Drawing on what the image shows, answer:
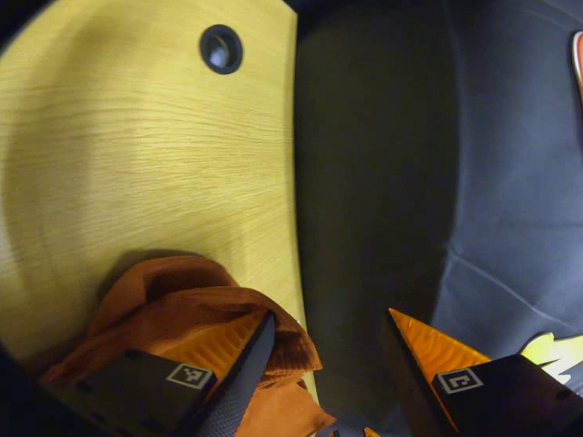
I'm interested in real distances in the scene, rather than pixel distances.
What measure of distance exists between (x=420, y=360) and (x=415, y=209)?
0.521ft

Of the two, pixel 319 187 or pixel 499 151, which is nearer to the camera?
pixel 499 151

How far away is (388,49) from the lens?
0.168 metres

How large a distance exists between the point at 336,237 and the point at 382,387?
31.6cm

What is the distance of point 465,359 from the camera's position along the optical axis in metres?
0.068

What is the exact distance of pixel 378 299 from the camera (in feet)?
0.841

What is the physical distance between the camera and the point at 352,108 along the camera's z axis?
0.702 feet

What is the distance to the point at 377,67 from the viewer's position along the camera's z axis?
0.182 meters

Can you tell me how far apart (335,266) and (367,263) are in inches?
1.71

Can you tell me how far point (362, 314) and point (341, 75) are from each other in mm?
309

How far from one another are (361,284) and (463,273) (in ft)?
0.372

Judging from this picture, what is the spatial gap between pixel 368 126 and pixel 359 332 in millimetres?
283

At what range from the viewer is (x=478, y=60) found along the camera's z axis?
120 millimetres

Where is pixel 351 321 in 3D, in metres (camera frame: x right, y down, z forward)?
(0.072, 0.152, 0.295)

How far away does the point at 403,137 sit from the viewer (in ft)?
0.623

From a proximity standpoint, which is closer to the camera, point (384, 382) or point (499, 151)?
point (499, 151)

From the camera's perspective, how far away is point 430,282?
0.214m

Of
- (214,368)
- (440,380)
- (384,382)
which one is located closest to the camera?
(440,380)

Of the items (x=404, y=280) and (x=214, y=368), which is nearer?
(x=214, y=368)

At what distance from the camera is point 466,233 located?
0.184 m

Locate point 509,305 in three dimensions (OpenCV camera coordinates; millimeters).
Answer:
(227, 111, 178)

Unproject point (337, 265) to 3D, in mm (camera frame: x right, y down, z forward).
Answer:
(51, 62, 281)

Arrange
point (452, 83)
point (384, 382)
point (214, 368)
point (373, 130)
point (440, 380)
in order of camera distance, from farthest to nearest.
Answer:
point (384, 382)
point (373, 130)
point (452, 83)
point (214, 368)
point (440, 380)
